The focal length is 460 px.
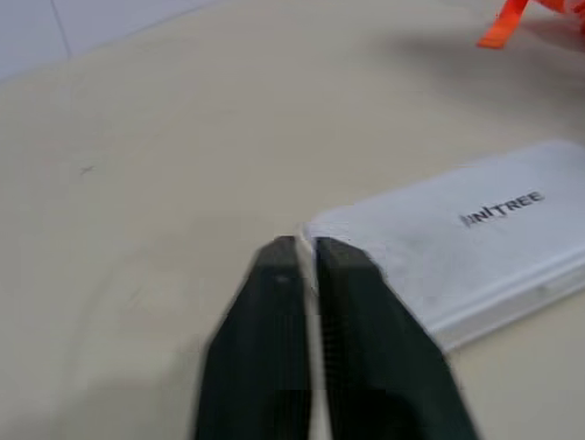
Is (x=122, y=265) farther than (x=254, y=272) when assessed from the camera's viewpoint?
Yes

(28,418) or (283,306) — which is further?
(28,418)

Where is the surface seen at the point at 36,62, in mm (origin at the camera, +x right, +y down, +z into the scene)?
(-248, -153, 432)

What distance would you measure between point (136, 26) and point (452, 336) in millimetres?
490

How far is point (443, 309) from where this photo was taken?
157 mm

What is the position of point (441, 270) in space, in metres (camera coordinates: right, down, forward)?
(0.055, 0.019, 0.173)

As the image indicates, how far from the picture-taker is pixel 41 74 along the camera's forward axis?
1.423 feet

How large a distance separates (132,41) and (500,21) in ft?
1.315

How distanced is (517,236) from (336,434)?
14.8 cm

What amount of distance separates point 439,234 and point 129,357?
13.3 cm

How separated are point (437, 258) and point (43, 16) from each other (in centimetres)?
43.2

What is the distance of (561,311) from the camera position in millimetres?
185

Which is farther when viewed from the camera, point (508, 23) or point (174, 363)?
point (508, 23)

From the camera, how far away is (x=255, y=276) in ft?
0.262

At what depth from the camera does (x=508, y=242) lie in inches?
7.30

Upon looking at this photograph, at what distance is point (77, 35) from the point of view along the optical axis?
45.6 cm

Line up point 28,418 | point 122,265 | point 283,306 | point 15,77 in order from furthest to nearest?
point 15,77 > point 122,265 > point 28,418 > point 283,306

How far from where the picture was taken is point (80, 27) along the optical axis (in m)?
0.455

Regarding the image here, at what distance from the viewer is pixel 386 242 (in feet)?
0.592

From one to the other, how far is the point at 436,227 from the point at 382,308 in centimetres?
13.0

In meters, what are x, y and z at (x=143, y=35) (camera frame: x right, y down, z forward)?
(-0.171, -0.213, 0.521)

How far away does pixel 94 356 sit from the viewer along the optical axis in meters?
0.177

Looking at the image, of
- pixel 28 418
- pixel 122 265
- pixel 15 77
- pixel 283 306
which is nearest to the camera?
pixel 283 306
